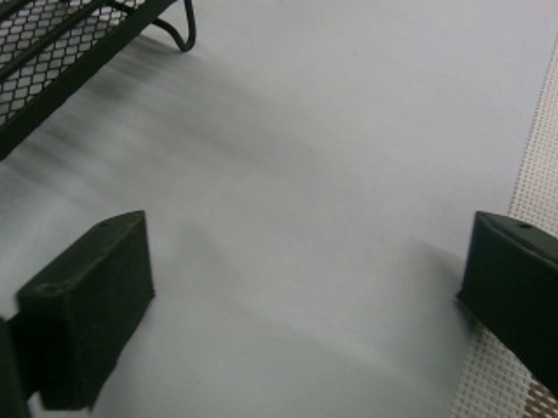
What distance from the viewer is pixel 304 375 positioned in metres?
0.093

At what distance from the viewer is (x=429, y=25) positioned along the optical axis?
0.503 feet

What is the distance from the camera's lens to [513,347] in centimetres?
7.5

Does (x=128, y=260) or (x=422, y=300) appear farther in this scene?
(x=422, y=300)

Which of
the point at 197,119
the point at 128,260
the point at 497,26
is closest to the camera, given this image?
the point at 128,260

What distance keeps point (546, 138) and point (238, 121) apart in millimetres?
102

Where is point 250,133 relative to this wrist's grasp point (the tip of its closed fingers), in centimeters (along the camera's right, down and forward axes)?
(-1.7, -3.2, 1.4)

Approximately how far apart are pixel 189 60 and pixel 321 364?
11.7 centimetres

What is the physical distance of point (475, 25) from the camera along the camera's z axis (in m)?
0.153

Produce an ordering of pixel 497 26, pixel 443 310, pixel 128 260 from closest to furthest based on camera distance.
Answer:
1. pixel 128 260
2. pixel 443 310
3. pixel 497 26

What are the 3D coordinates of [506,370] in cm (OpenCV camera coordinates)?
(5.1, 3.6, 8.6)

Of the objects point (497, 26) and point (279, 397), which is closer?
point (279, 397)

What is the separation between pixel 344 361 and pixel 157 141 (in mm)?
88

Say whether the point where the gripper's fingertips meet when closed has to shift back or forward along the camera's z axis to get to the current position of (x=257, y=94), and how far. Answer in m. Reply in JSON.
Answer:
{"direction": "forward", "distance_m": 0.022}

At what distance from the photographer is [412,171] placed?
0.392 ft

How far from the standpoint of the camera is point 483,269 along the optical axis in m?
0.082

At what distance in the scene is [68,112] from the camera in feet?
0.429

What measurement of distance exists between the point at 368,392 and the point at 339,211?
49 millimetres

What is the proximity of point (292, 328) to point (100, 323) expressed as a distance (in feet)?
0.159

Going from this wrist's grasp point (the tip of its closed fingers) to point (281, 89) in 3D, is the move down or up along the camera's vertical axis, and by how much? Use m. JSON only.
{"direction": "up", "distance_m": 0.049}

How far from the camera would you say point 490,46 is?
5.79 inches

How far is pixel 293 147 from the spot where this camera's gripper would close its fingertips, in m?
0.029

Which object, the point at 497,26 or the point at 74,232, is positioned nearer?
the point at 74,232

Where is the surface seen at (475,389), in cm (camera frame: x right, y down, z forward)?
(4.7, 4.4, 9.2)

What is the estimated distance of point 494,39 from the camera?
149 millimetres

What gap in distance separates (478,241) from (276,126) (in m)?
0.072

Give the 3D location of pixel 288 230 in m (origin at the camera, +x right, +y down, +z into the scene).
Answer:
(0.003, 0.006, 0.110)
